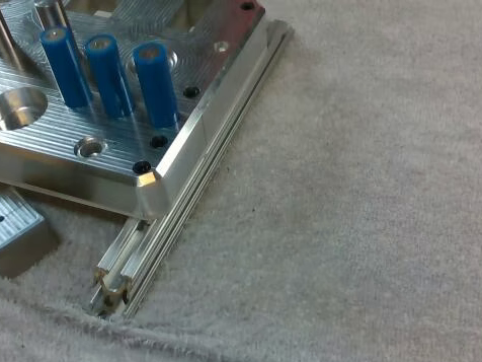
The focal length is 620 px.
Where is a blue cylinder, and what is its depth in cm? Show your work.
Pixel: (151, 56)
Opposite edges: (147, 44), (164, 127)
Size in pixels = √((164 − 147)² + (127 − 44)²) = 85 px
Physical size ≈ 4.9 cm
Distance = focal length × physical size / size in pixels = 620 × 4.9 / 85 = 35.7 cm
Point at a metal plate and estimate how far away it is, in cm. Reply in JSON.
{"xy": [218, 53], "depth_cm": 40.7}
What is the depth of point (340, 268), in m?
0.366
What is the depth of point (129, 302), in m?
0.357
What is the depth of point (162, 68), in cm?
33.9
